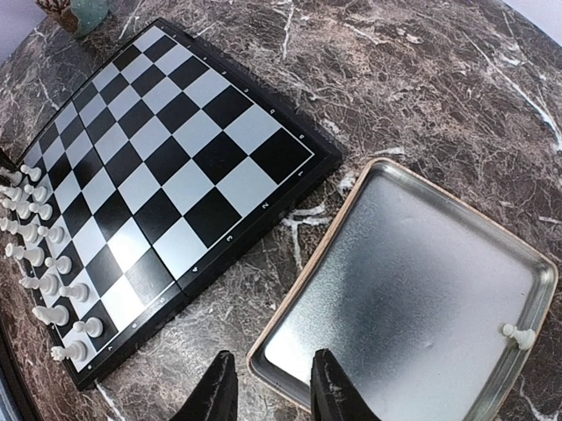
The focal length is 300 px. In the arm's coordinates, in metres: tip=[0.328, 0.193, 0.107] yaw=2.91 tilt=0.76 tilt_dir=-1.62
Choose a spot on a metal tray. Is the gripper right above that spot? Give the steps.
Metal tray: at (410, 285)
Going straight down, the gripper lands at: (300, 333)
Offset right in the image: about 0.074 m
Offset up in the image: about 0.028 m
Image right, in the arm's axes = (cos(yaw), sin(yaw)) = (cos(2.91), sin(2.91)) = (-0.973, 0.230)
Image up, in the arm's axes = (-sin(yaw), cos(yaw)) = (-0.230, -0.973)
Move = offset right * image right + offset up * image up = 0.074 * (-0.973, 0.230) + 0.028 * (-0.230, -0.973) = (-0.078, -0.010) m
Target = tip + move = (0.328, 0.193) + (-0.078, -0.010) = (0.250, 0.183) m
Distance to move = sqrt((-0.078)^2 + (-0.010)^2) = 0.079 m
Lined up (within 0.02 m)? 0.079 >= 0.02, so no
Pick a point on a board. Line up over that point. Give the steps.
Board: at (172, 161)
Going straight down, the gripper lands at: (300, 333)
Offset right in the image: about -0.093 m
Offset up in the image: about 0.123 m
Image right, in the arm's axes = (cos(yaw), sin(yaw)) = (cos(2.91), sin(2.91)) = (-0.973, 0.230)
Image up, in the arm's axes = (-sin(yaw), cos(yaw)) = (-0.230, -0.973)
Move = offset right * image right + offset up * image up = -0.093 * (-0.973, 0.230) + 0.123 * (-0.230, -0.973) = (0.062, -0.141) m
Target = tip + move = (0.328, 0.193) + (0.062, -0.141) = (0.390, 0.052) m
Distance to move = sqrt(0.062^2 + (-0.141)^2) = 0.154 m
Lined up before moving (within 0.02 m)? 0.154 >= 0.02, so no
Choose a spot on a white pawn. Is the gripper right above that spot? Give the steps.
White pawn: at (63, 263)
Going straight down, the gripper lands at: (300, 333)
Offset right in the image: about -0.194 m
Offset up in the image: about 0.042 m
Image right, in the arm's axes = (cos(yaw), sin(yaw)) = (cos(2.91), sin(2.91)) = (-0.973, 0.230)
Image up, in the arm's axes = (-sin(yaw), cos(yaw)) = (-0.230, -0.973)
Move = offset right * image right + offset up * image up = -0.194 * (-0.973, 0.230) + 0.042 * (-0.230, -0.973) = (0.179, -0.085) m
Target = tip + move = (0.328, 0.193) + (0.179, -0.085) = (0.507, 0.108) m
Distance to move = sqrt(0.179^2 + (-0.085)^2) = 0.198 m
Lined up (within 0.02 m)? 0.198 >= 0.02, so no
